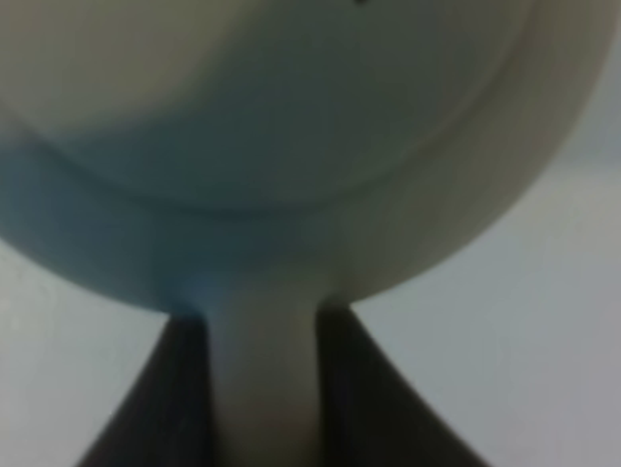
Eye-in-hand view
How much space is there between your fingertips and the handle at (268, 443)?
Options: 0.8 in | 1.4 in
0.8 in

